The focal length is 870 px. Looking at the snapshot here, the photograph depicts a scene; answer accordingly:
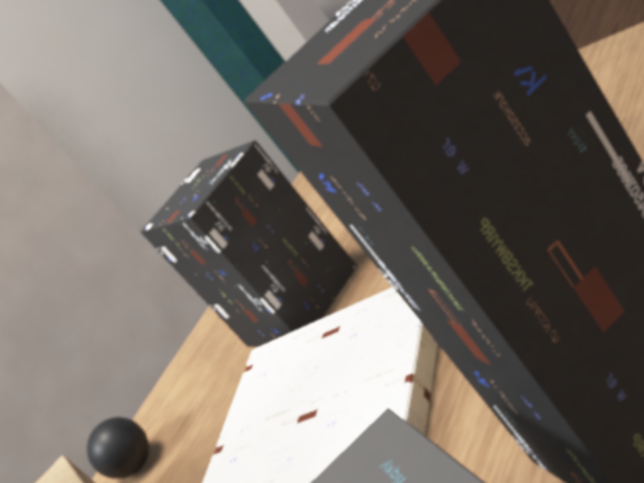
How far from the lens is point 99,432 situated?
57.3 cm

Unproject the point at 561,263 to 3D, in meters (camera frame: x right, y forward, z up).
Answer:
(0.073, 0.268, -0.007)

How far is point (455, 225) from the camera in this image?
0.825ft

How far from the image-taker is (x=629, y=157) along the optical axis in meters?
0.27

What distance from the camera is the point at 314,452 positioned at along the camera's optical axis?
44.5cm

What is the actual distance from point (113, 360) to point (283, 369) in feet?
1.76

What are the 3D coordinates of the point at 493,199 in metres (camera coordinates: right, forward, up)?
(0.049, 0.255, 0.012)

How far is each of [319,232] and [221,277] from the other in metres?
0.08

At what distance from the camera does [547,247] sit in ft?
0.87

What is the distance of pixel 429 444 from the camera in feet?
0.96

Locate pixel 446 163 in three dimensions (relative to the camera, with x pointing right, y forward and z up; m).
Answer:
(0.034, 0.247, 0.021)

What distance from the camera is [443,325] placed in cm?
31.3

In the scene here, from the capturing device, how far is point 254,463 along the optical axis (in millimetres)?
473

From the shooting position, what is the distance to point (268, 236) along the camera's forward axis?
572mm
